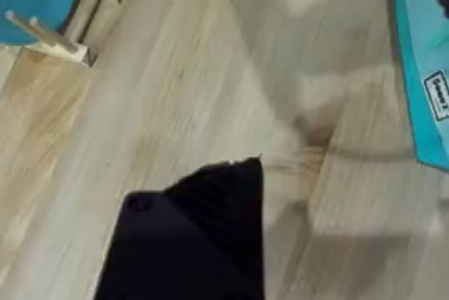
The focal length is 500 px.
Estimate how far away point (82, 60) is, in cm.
45.6
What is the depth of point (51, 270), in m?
0.430
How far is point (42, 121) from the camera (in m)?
0.468
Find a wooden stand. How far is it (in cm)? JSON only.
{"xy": [54, 45], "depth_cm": 45.2}
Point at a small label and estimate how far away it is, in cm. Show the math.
Pixel: (437, 86)
Opposite edges: (432, 76), (447, 117)
Span in the image = √((447 − 432)² + (117 − 76)²) = 44 px
True span ≈ 3.1 cm
Depth = focal length × true span / span in the image = 500 × 3.1 / 44 = 35.2 cm
